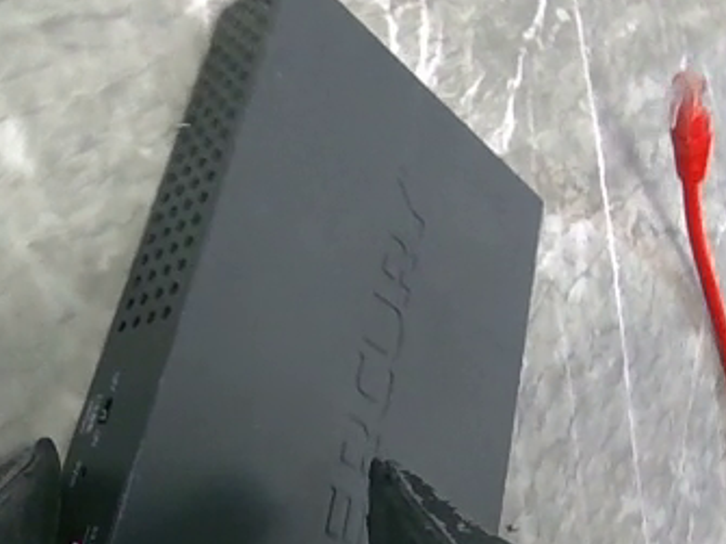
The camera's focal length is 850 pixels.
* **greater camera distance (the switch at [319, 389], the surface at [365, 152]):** surface at [365, 152]
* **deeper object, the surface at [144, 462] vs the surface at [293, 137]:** surface at [293, 137]
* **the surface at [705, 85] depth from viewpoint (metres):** 0.429
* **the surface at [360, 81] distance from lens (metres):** 0.199
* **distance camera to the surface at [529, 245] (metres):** 0.237
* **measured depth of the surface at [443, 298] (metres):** 0.202
